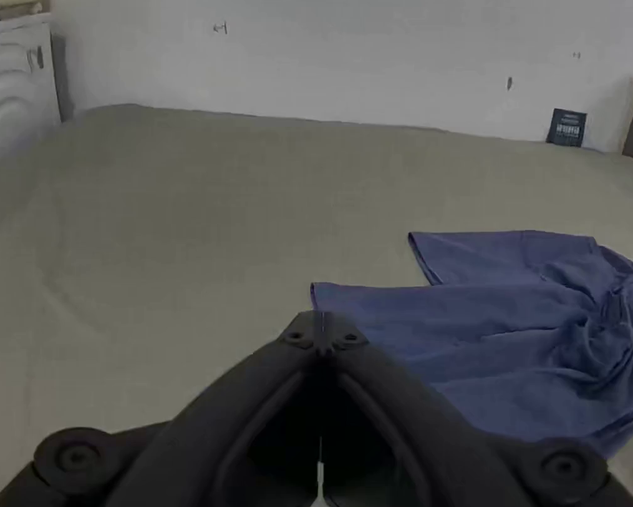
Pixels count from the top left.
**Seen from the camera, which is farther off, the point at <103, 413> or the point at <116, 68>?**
The point at <116, 68>.

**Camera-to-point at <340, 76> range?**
1.00m.

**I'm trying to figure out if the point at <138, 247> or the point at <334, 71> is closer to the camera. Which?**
The point at <138, 247>.

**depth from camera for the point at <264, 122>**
0.97m.

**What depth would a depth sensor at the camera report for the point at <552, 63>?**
0.93m.

